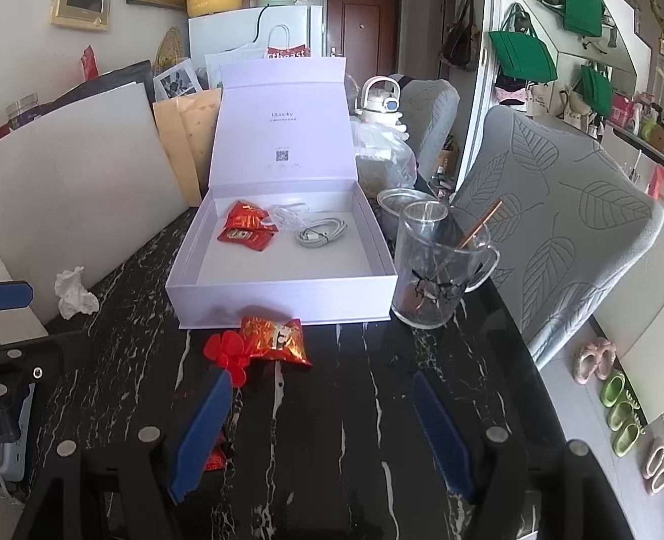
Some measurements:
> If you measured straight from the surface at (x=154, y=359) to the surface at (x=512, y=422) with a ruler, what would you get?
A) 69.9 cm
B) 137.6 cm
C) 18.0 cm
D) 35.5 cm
D)
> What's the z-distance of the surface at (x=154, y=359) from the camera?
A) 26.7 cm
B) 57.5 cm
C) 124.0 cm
A)
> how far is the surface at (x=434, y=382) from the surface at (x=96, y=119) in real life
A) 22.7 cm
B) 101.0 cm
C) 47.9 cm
C)
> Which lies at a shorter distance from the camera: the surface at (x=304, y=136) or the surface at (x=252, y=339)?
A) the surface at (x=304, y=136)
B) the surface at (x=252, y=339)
B)
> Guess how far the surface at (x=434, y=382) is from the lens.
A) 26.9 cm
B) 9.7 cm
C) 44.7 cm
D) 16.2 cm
B)
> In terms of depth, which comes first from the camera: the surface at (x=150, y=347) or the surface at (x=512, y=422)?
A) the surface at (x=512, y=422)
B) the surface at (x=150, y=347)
A)
